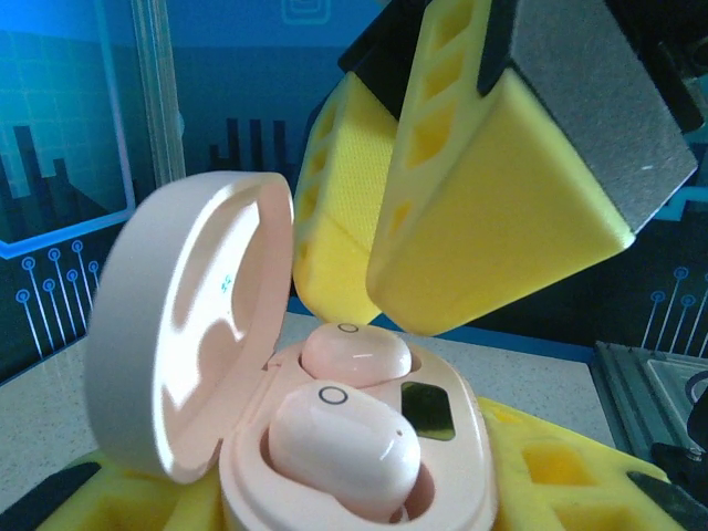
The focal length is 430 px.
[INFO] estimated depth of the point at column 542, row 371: 572 millimeters.
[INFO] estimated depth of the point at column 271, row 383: 75 millimeters.
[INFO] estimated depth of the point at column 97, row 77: 617 millimeters.
